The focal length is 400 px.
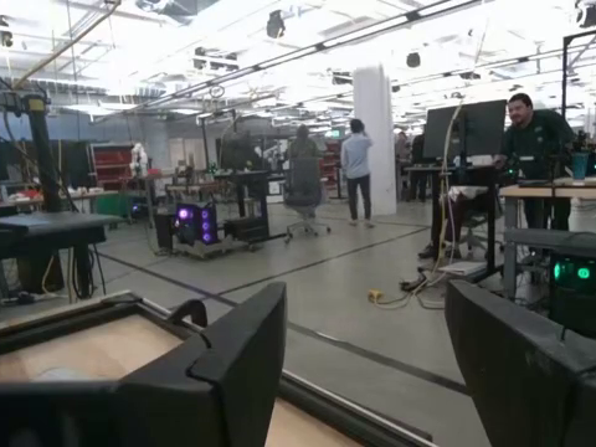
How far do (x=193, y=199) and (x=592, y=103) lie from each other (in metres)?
4.851

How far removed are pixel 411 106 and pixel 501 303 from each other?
19.345ft

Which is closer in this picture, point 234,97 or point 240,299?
point 240,299

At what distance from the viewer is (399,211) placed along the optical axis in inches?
247.85

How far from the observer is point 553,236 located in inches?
94.20

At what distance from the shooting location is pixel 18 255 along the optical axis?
100.4cm

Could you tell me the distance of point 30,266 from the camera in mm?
3581

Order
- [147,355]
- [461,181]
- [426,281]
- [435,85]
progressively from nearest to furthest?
[147,355], [461,181], [426,281], [435,85]

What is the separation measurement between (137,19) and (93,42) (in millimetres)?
637

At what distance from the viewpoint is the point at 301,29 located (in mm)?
5460

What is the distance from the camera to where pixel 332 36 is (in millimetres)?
5431

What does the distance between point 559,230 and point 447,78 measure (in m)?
3.301

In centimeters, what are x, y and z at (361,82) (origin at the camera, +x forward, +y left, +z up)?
(534.6, -86.1, 188.2)

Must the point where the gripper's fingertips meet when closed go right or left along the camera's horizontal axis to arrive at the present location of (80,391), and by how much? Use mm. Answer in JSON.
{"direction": "left", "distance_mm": 38}

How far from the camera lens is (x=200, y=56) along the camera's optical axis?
5751 millimetres

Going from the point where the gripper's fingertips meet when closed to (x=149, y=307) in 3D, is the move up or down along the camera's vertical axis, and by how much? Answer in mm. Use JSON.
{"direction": "down", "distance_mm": 139}

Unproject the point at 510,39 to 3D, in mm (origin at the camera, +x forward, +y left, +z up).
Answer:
(4870, -2681, 2324)

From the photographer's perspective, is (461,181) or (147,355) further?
(461,181)

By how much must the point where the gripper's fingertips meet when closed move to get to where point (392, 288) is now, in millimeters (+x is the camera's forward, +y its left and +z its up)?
(3192, -773, -522)

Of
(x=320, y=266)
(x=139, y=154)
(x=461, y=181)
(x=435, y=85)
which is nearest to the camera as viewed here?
(x=461, y=181)

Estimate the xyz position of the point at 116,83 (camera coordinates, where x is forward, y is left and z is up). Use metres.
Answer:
(5.713, 2.484, 1.917)

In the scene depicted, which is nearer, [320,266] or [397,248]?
[320,266]

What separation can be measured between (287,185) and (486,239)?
278.3 cm

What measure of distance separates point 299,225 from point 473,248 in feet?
8.710

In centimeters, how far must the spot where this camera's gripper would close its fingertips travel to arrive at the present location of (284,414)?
38.5

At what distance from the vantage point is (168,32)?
560.2cm

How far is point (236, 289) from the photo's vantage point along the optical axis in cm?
355.4
